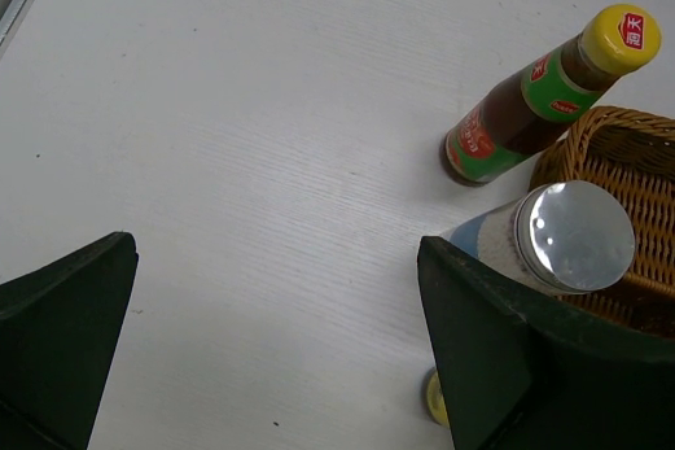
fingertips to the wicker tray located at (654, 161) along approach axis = 19.3 centimetres
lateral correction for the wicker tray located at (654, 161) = right
